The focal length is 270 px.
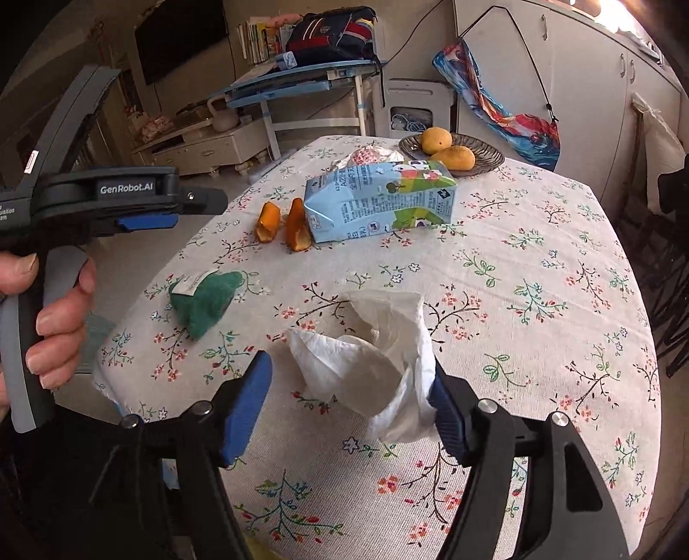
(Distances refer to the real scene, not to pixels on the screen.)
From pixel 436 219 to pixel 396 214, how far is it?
0.116ft

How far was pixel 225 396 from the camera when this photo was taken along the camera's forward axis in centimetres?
8.0

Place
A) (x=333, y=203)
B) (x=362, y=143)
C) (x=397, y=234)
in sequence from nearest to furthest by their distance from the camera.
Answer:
(x=333, y=203) → (x=397, y=234) → (x=362, y=143)

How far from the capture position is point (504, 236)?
212mm

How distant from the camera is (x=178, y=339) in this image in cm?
17.6

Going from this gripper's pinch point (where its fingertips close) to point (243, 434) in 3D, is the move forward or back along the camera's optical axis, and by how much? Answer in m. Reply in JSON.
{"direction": "back", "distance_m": 0.055}

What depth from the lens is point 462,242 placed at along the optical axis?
0.213 metres

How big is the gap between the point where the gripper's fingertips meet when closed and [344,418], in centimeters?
3.4

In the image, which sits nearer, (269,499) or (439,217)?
(269,499)

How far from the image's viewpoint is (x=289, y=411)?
136 millimetres

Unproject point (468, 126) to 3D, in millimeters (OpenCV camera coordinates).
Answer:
(531, -698, 884)

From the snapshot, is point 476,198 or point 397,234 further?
point 476,198

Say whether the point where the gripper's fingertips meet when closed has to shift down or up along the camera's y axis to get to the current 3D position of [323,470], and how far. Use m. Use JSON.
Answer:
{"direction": "down", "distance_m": 0.056}

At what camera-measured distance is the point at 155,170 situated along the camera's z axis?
0.095 metres

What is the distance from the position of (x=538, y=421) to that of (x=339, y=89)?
1579 millimetres

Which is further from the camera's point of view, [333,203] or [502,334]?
[333,203]

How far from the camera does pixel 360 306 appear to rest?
0.168 meters

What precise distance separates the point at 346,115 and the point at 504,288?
1459mm

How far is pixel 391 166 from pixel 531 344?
170 millimetres

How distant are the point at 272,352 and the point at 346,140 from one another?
0.386m

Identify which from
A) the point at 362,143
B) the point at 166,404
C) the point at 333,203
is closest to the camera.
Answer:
the point at 166,404

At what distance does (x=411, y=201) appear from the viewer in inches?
8.12

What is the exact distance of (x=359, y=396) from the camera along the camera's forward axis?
4.73 inches

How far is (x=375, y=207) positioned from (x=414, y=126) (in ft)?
3.578

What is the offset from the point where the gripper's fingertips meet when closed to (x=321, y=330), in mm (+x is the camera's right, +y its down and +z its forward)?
(-16, -9, 43)

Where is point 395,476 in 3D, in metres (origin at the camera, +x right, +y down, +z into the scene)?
(0.025, 0.092, 0.105)

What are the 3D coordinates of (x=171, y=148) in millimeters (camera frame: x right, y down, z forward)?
(-1304, -1056, 1460)
